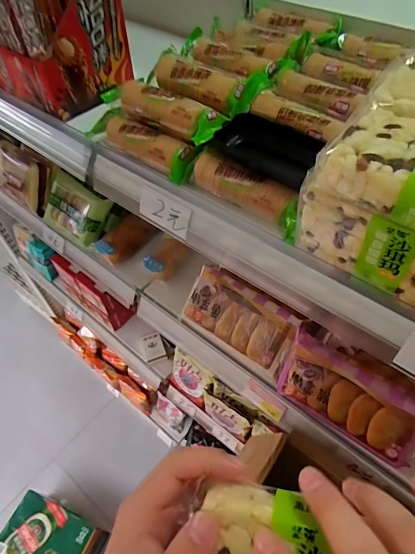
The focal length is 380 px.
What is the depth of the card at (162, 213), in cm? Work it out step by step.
Edge pixels: (139, 200), (188, 226)
Real size ≈ 6.0 cm
Size in the image = √((188 − 139)² + (226 − 200)²) = 55 px
Distance = focal length × real size / size in the image = 380 × 6.0 / 55 = 41.5 cm
